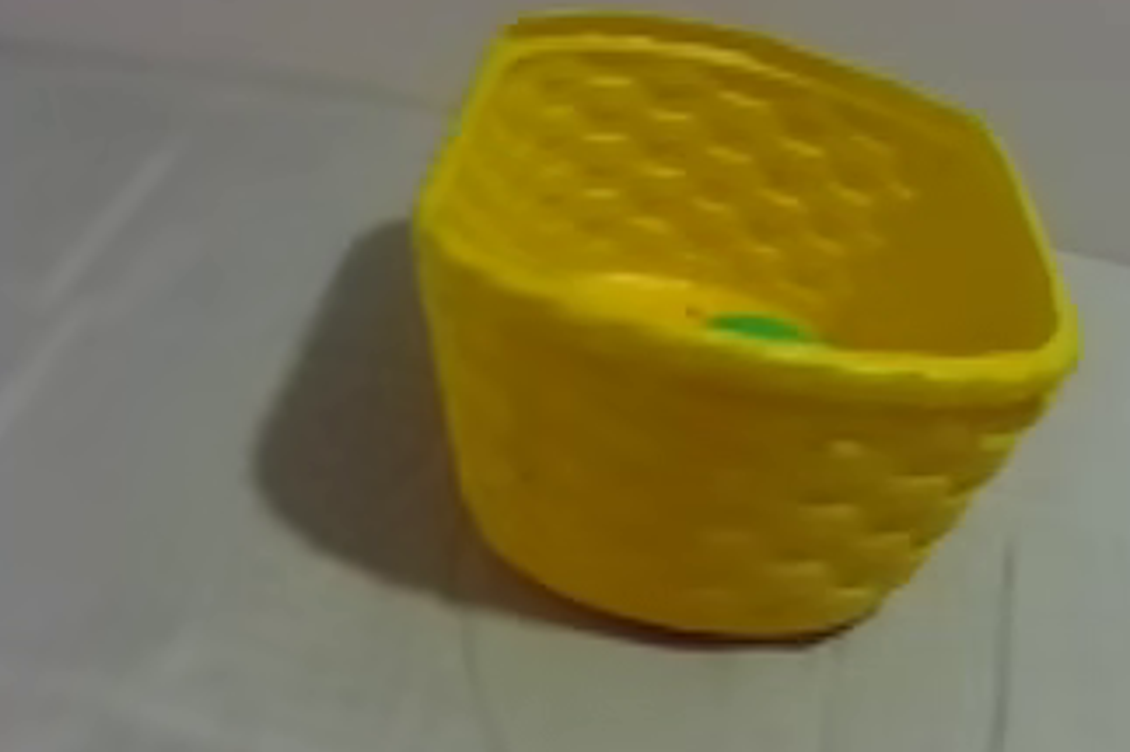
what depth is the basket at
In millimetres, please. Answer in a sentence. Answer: The camera is 344 millimetres from the basket.
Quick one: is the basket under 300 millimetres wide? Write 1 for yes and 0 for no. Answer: 1
